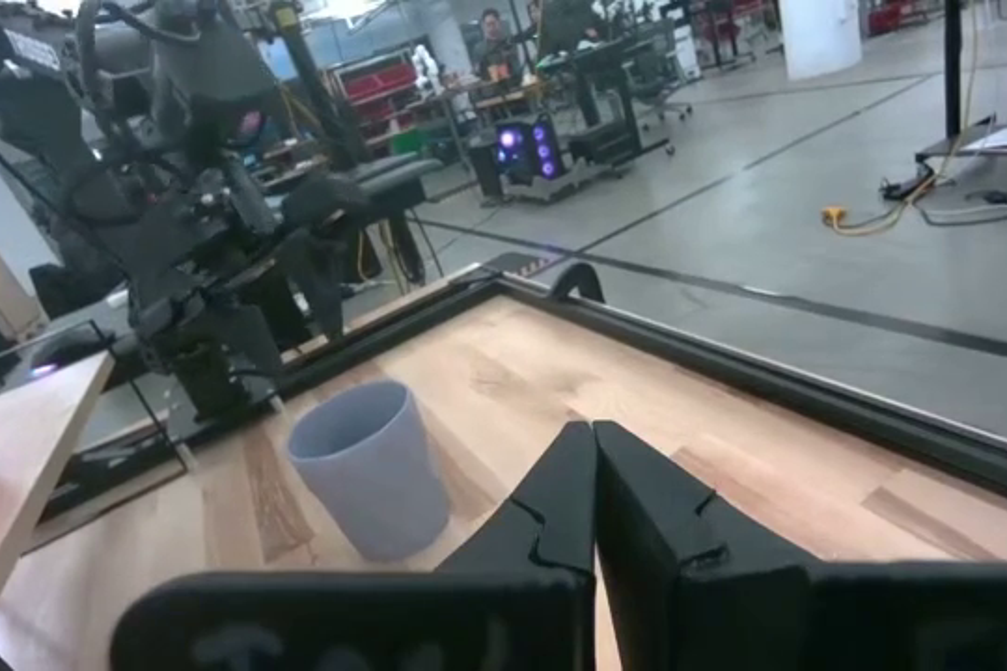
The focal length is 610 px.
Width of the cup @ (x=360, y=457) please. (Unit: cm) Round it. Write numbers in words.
Seven centimetres.

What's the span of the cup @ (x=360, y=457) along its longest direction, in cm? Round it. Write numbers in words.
Twelve centimetres.

